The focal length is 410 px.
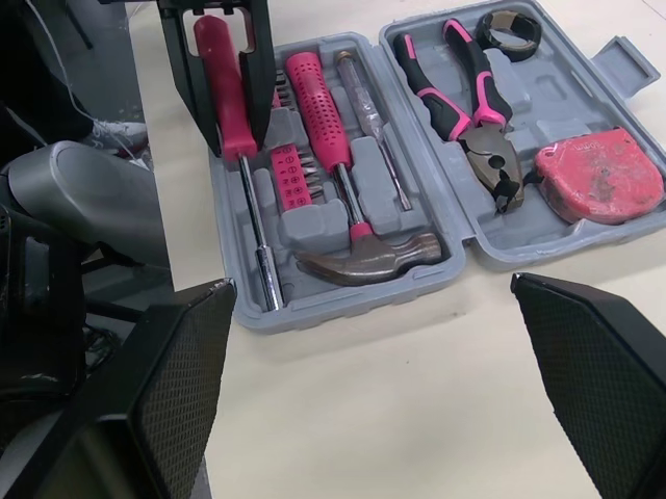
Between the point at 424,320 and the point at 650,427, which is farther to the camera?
the point at 424,320

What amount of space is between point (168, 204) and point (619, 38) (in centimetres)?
29.6

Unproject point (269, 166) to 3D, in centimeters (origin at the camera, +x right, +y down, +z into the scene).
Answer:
(-4.0, -5.2, 25.3)

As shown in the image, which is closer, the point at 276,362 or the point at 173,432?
the point at 173,432

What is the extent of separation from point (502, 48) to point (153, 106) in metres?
0.25

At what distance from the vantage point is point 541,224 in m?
0.22

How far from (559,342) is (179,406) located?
0.07m

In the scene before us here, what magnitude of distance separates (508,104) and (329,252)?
147mm

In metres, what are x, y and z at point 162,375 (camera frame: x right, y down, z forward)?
(-0.025, 0.018, 0.061)

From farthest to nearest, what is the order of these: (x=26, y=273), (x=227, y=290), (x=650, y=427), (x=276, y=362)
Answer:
1. (x=26, y=273)
2. (x=276, y=362)
3. (x=227, y=290)
4. (x=650, y=427)

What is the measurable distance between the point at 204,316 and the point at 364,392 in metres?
0.13

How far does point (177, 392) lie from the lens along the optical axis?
6.6 cm

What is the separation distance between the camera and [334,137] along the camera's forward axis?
24.9 cm

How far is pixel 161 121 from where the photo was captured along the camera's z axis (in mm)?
292

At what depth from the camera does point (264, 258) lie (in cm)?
21.6

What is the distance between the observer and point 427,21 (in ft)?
0.97

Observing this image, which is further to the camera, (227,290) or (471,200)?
(471,200)

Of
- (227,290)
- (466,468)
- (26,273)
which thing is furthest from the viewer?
(26,273)

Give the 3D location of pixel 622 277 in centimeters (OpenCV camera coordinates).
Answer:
(15.1, 1.3, 21.3)

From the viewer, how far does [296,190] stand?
0.768 ft

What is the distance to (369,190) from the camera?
232 millimetres

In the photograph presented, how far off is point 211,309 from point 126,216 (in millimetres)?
331

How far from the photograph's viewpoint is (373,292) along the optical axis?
0.653 ft
